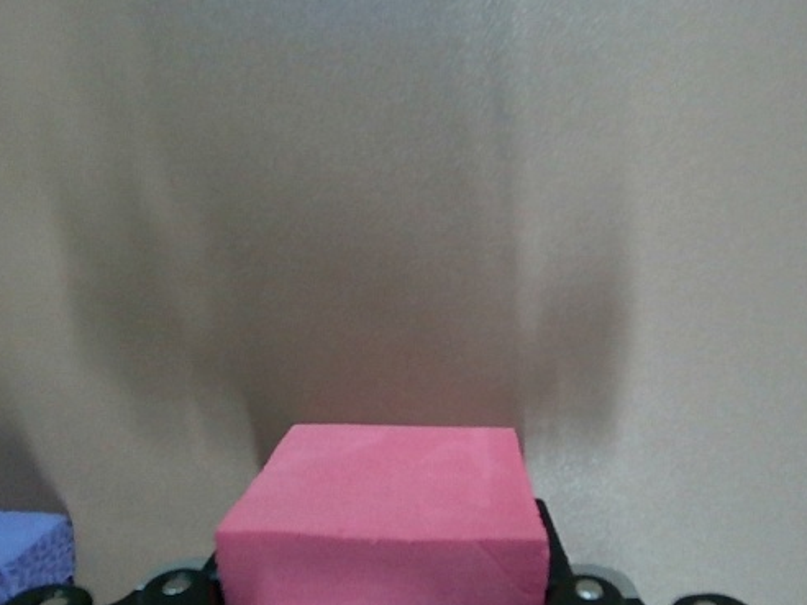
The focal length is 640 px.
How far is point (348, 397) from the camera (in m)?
0.170
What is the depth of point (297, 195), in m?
0.161
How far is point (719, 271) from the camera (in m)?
0.160
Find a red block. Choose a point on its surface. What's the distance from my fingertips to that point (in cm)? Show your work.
Where the fingertips would meet: pixel (400, 548), depth ≈ 16.4 cm
Red block: pixel (381, 554), depth ≈ 11.3 cm
Forward = object depth − fingertip depth = 11.3 − 16.4 = -5.1 cm
Right of the fingertips ≈ 0.0 cm
Down from the fingertips ≈ -1.8 cm
Total distance = √(forward² + right² + down²) = √((-5.1)² + 0.0² + (-1.8)²) = 5.4 cm
